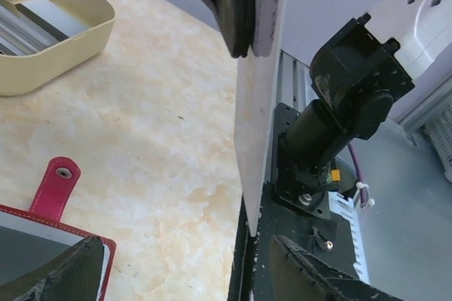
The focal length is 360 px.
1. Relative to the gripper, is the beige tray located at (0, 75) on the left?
yes
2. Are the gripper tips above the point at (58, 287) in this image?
yes
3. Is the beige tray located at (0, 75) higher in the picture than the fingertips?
yes
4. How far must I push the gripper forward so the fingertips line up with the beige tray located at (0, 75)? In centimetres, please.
about 17 centimetres
